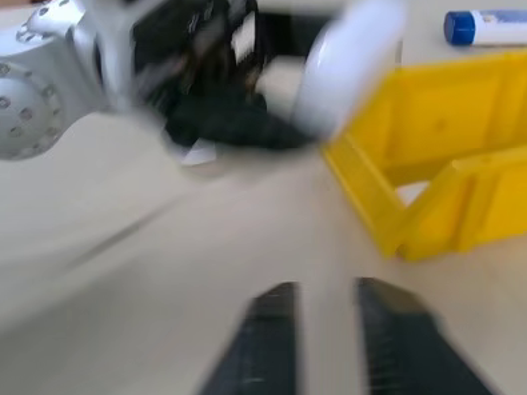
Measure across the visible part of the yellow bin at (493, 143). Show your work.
Actual size ~ 12.2 cm
Endpoints: (473, 59), (516, 234)
Size in pixels = sqrt((516 - 473)**2 + (234 - 59)**2) = 180 px
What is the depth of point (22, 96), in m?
0.244
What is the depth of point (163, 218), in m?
0.357
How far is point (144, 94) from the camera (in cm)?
23.9
